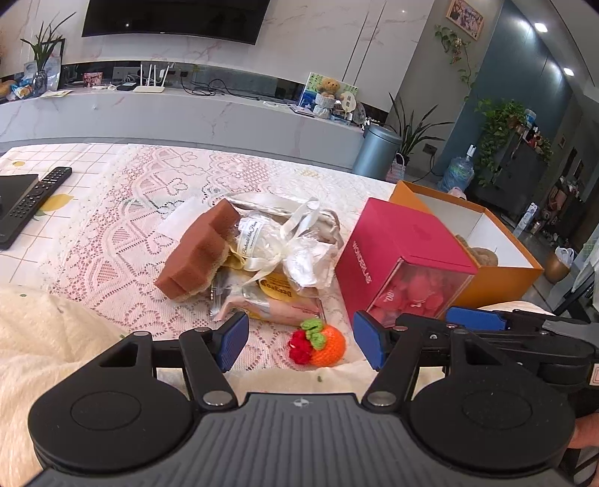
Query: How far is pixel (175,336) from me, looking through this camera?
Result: Roughly 0.23 m
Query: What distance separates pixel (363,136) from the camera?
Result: Roughly 1.77 m
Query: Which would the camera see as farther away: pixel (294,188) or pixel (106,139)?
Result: Pixel (106,139)
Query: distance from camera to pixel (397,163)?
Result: Roughly 1.88 m
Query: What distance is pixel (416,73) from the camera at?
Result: Roughly 1.76 m
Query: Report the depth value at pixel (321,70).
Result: Roughly 1.64 m
